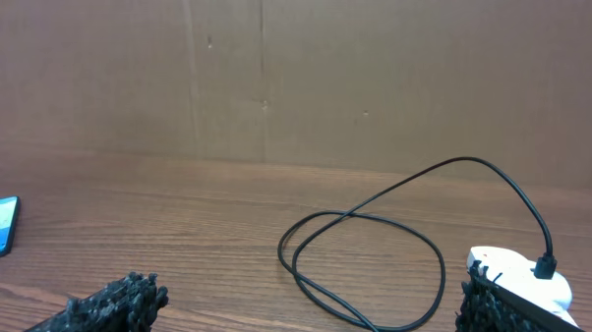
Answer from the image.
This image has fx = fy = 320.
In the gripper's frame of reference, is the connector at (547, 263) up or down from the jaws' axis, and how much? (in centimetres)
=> Shift 11.4 centimetres down.
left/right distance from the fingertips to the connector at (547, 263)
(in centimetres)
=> 20.5 centimetres to the right, more or less.
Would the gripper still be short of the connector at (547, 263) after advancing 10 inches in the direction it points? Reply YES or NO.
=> NO
